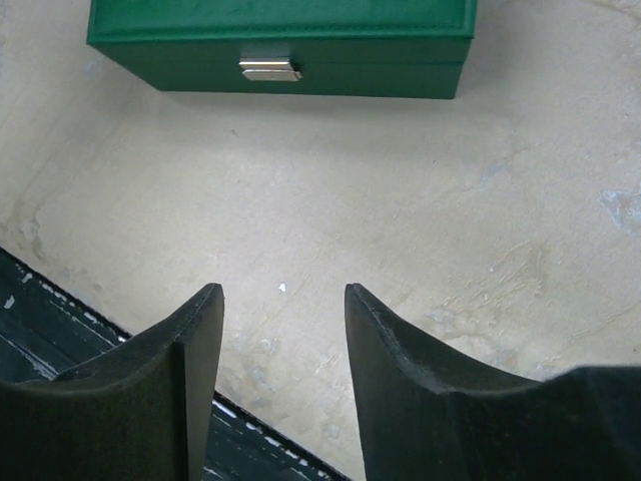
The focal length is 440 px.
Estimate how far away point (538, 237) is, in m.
0.280
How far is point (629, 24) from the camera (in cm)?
26.9
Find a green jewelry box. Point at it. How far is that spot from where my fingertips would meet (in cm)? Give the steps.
Where the fingertips would meet: at (282, 292), depth ≈ 15.0 cm
Green jewelry box: at (325, 47), depth ≈ 24.8 cm
Forward = object depth - fingertip depth = 24.8 - 15.0 = 9.8 cm
Right of the fingertips ≈ 2.3 cm
Down from the fingertips ≈ -13.0 cm
Straight-line distance = √(forward² + right² + down²) = √(9.8² + 2.3² + (-13.0)²) = 16.4 cm
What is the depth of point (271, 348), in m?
0.326
